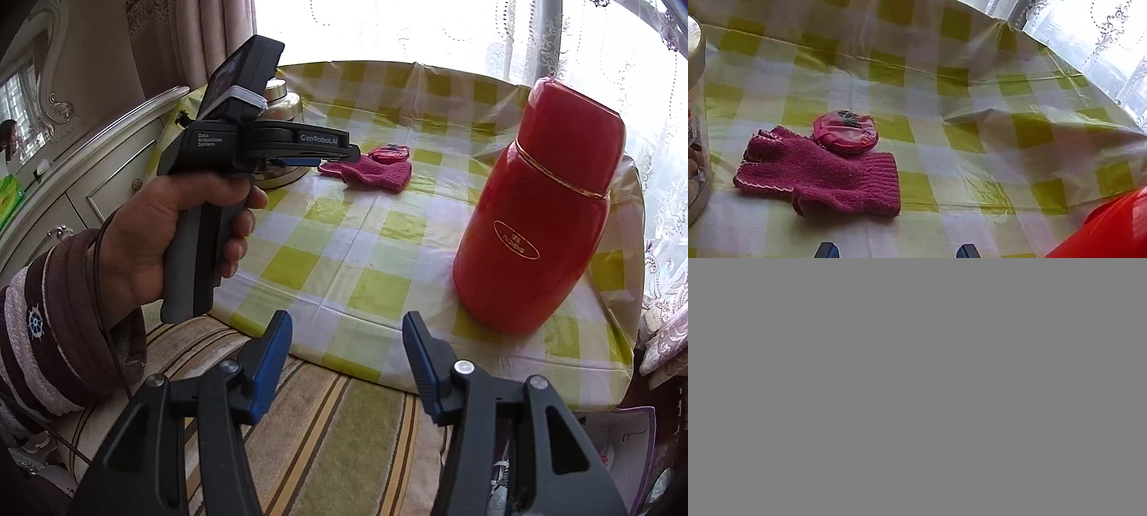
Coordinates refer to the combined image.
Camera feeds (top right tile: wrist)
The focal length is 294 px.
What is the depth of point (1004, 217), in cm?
33.1
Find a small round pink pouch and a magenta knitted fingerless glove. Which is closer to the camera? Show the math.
Small round pink pouch: at (844, 132), depth ≈ 30.5 cm
Magenta knitted fingerless glove: at (825, 177), depth ≈ 26.6 cm
Comparison: 26.6 < 30.5
Closer to the camera: magenta knitted fingerless glove
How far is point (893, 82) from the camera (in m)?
0.429
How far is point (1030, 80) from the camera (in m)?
0.463
